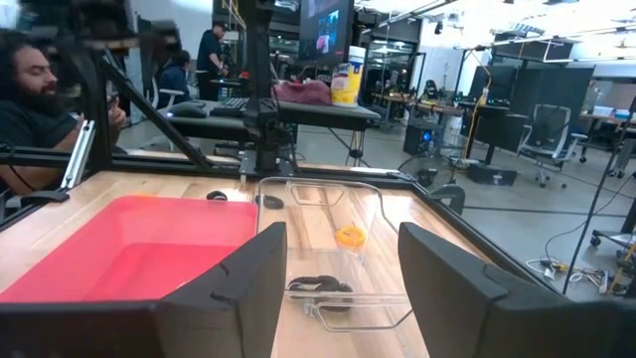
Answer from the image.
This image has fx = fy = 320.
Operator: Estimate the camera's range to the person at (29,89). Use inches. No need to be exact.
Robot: about 46 inches
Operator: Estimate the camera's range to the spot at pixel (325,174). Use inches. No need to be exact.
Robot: about 32 inches
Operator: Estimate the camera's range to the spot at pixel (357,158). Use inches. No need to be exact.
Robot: about 59 inches
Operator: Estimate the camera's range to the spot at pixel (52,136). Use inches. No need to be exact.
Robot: about 47 inches
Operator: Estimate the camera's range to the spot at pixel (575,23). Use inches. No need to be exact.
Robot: about 174 inches
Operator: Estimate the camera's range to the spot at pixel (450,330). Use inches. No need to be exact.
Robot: about 3 inches
